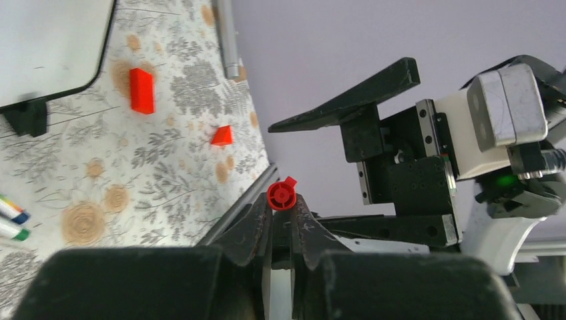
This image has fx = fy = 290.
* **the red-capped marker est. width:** 13 mm
